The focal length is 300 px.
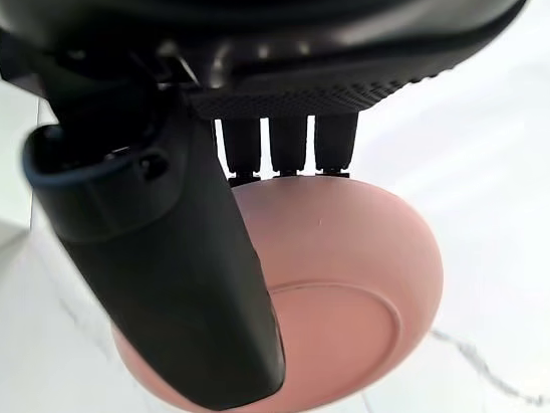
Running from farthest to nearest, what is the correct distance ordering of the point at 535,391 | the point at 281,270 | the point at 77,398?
the point at 77,398, the point at 535,391, the point at 281,270

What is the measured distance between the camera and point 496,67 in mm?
526

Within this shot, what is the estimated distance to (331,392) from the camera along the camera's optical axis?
158 millimetres

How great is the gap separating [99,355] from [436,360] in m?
0.642

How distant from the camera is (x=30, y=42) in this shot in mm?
45

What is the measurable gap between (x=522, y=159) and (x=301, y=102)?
0.540 m

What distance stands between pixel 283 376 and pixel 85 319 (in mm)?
763

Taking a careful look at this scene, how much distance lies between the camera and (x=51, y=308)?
0.726 meters

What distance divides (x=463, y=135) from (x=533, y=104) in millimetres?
111

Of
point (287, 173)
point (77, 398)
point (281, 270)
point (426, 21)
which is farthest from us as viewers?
point (77, 398)

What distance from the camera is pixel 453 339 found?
41.7cm

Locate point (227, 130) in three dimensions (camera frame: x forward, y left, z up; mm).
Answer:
(124, 20, 31)

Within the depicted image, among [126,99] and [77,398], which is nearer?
[126,99]

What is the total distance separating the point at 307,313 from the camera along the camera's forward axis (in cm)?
12.2

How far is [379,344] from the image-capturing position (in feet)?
0.453

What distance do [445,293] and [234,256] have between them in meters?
0.470

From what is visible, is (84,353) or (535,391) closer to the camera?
(535,391)

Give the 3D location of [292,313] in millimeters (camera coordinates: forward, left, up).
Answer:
(121, -7, -43)

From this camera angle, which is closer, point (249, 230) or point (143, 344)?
point (143, 344)

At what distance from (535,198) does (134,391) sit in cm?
76.0

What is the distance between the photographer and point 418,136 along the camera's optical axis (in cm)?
53.9

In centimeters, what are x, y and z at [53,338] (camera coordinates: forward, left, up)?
(69.4, 51.6, -30.7)

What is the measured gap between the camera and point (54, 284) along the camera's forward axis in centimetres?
74.7
